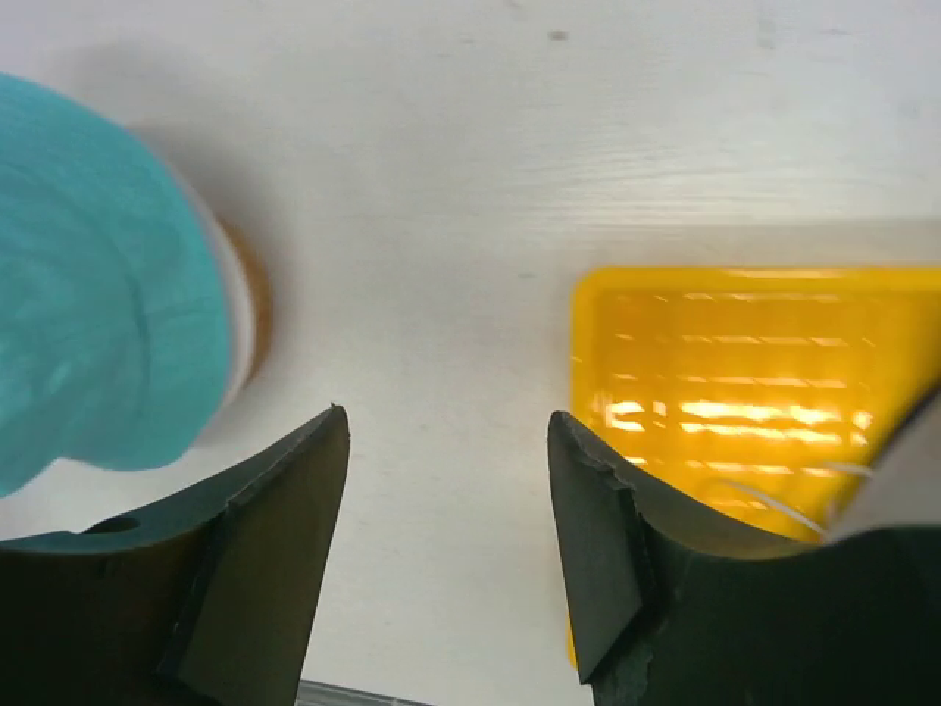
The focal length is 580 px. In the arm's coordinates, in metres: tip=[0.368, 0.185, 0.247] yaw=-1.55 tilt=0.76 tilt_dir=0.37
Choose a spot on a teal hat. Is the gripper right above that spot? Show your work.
Teal hat: pixel (115, 341)
Where the gripper would land: (573, 326)
Offset right in the picture ≈ -0.210 m
Offset up in the picture ≈ -0.002 m
Picture right, in the arm's axes = (cos(yaw), sin(yaw)) = (cos(-1.55), sin(-1.55)) = (0.021, -1.000)
Picture up, in the arm's axes = (-sin(yaw), cos(yaw)) = (1.000, 0.021)
Move = offset right × picture right + offset up × picture up = -0.210 × (0.021, -1.000) + (-0.002) × (1.000, 0.021) = (-0.006, 0.210) m
Goal = tip + move = (0.368, 0.185) + (-0.006, 0.210) = (0.362, 0.395) m
Length of the move = √((-0.006)² + 0.210²) = 0.210 m
Lined up (within 0.02 m)? 0.210 ≥ 0.02, so no
